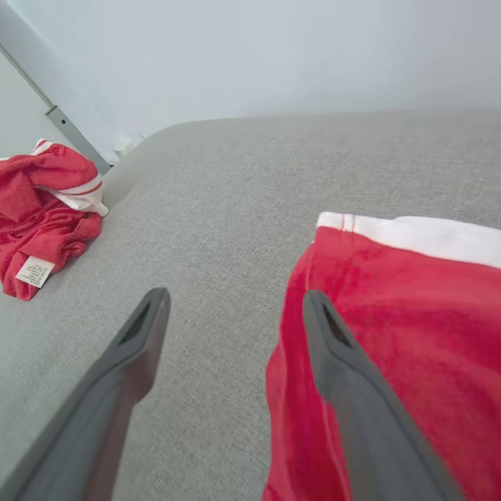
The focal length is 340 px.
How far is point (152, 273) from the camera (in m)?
0.29
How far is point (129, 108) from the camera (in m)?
0.94
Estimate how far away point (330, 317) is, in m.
0.10
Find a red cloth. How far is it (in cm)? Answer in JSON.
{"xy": [41, 230], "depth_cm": 37.3}
